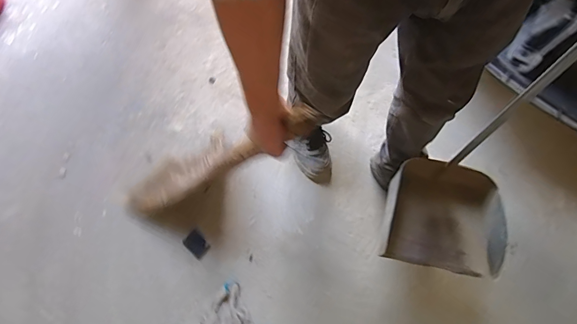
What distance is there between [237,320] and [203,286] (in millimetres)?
135

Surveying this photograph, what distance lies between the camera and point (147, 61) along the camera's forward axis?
4.210 ft

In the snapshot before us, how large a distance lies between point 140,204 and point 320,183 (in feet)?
1.763

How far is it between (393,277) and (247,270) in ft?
1.382

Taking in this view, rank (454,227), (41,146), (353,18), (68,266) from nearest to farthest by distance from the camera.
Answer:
(353,18), (454,227), (68,266), (41,146)

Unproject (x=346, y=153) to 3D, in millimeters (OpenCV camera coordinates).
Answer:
(182, -26, 1198)

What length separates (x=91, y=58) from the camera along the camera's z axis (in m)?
1.265

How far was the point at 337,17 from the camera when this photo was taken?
538 mm

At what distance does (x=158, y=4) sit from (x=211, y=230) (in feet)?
2.771

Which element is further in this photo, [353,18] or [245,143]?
[245,143]

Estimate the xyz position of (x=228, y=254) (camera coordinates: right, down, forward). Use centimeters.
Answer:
(-17.4, 27.0, 106.9)

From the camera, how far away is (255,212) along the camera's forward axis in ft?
3.655

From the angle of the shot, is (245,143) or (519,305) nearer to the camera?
(245,143)

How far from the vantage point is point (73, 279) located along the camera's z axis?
1030 millimetres

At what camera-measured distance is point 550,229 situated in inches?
45.01

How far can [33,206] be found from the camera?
109.1 centimetres

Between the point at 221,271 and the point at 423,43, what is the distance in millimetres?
774

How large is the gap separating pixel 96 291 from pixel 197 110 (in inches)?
24.60

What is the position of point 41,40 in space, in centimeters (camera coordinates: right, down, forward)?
(-85.2, -41.7, 126.3)

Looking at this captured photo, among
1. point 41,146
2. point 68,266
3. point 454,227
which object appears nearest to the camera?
point 454,227

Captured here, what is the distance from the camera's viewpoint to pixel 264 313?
1.023 m

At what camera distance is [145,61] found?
4.205 ft

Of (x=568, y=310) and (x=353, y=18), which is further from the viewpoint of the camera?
(x=568, y=310)
